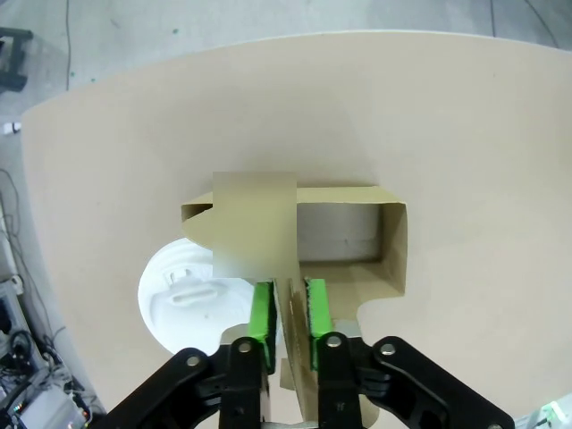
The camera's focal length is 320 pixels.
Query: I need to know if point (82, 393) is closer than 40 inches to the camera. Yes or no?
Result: no
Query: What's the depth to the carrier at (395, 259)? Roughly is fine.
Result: 11 inches
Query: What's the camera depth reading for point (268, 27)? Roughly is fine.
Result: 41 inches
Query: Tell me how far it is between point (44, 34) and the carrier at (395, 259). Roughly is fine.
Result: 70 inches
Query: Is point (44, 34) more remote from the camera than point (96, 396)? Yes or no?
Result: no
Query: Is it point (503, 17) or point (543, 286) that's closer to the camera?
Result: point (543, 286)
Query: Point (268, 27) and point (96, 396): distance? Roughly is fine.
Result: 83 inches
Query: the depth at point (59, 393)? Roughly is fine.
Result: 57 inches
